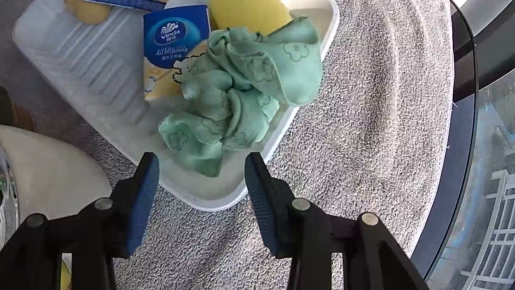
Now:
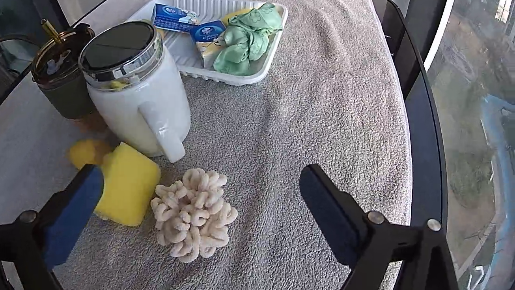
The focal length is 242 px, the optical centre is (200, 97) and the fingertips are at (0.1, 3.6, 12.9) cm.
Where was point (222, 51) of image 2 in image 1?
[176, 114]
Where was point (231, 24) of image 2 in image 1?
[210, 55]
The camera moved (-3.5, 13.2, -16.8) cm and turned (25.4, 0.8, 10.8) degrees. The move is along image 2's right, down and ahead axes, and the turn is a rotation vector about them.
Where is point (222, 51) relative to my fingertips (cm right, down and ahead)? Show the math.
Match in image 1: (176, 114)
Lens distortion: small
Corrected for the turn = (176, 114) rotated by (-25.4, -0.8, -10.8) degrees = (184, 238)
Disparity in y = 238 − 51 = 187 px
Pixels from centre = 238 − 97 = 141 px
Depth = (focal length × move down − pixels from centre × move ahead) / disparity = (242 × 13.2 − 141 × (-16.8)) / 187 = (3194.4 − (-2368.8)) / 187 = 5563.2 / 187 = 29.7 cm
Right of the camera = (x − centre x) × depth / focal length = (222 − 200) × 29.7 / 242 = 2.7 cm
Down from the camera = (y − centre y) × depth / focal length = (51 − 97) × 29.7 / 242 = -5.6 cm
From the fingertips = (right, down, depth) − fingertips = (2.7, -5.6, 29.7) − (0.1, 3.6, 12.9) = (2.6, -9.2, 16.8) cm
Would the fingertips close on that exact spot? no
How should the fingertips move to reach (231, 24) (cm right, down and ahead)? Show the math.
Match in image 1: (210, 55)
Lens distortion: small
Corrected for the turn = (210, 55) rotated by (-25.4, -0.8, -10.8) degrees = (209, 163)
Disparity in y = 163 − 24 = 139 px
Pixels from centre = 163 − 97 = 66 px
Depth = (focal length × move down − pixels from centre × move ahead) / disparity = (242 × 13.2 − 66 × (-16.8)) / 139 = (3194.4 − (-1108.8)) / 139 = 4303.2 / 139 = 31.0 cm
Right of the camera ≈ 4.0 cm
Down from the camera ≈ -9.6 cm
From the fingertips = (right, down, depth) − fingertips = (4.0, -9.6, 31.0) − (0.1, 3.6, 12.9) = (3.9, -13.2, 18.1) cm
Would the fingertips close on that exact spot? no
